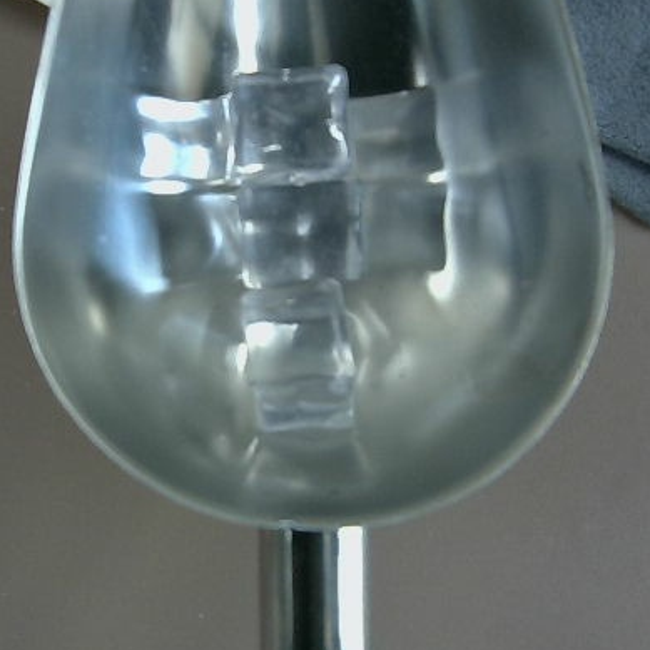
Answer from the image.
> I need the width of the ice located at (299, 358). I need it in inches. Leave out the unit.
0.7
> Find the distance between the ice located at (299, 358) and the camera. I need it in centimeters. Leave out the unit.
13.2
